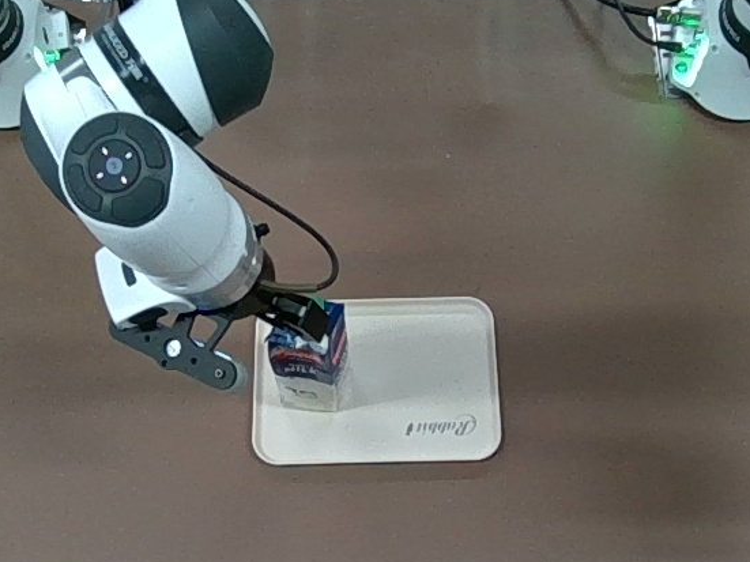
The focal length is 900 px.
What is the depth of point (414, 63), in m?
1.297
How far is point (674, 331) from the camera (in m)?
1.156
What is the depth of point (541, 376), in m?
1.136
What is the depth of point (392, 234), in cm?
121.4
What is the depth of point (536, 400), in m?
1.122
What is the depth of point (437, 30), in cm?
131.5
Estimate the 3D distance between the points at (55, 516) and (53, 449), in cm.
8.6
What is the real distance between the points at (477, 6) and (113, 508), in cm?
89.5
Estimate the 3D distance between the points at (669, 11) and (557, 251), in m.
0.387
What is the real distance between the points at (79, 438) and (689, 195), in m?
0.871
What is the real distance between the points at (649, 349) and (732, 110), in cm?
38.0
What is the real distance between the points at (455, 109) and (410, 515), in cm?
58.9
